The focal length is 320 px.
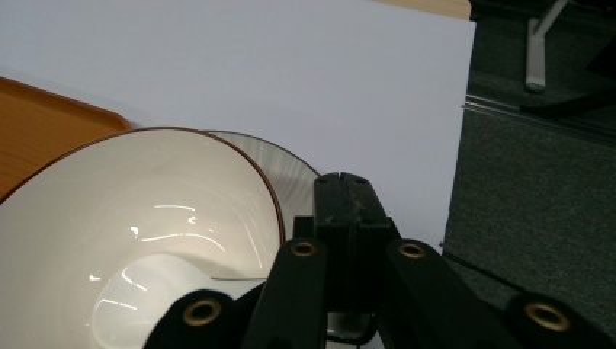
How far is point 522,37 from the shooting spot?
1.51m

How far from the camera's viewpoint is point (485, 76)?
136.0 centimetres

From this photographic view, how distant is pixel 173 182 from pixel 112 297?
0.200ft

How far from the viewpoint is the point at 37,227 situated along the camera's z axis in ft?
0.42

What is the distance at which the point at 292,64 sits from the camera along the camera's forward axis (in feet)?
0.92

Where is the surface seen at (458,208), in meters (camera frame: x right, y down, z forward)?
(0.479, 0.109, 1.001)

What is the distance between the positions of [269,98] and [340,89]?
0.06 metres

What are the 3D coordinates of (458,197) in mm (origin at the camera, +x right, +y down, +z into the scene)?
(491, 74, 1026)

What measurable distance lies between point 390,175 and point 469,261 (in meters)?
0.84

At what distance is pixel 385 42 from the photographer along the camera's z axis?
0.30 m

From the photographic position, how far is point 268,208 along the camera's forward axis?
128 millimetres

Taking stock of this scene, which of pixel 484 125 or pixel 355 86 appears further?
pixel 484 125

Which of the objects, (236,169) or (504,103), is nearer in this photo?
(236,169)

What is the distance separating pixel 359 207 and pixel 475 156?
46.55 inches

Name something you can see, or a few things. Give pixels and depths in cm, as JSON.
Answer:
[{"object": "bowl", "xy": [147, 211], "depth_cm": 15.2}, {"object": "spoon", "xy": [151, 291], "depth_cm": 15.0}]

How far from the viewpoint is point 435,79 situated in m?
0.27

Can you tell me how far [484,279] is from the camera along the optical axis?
880mm

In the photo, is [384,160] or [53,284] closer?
[53,284]
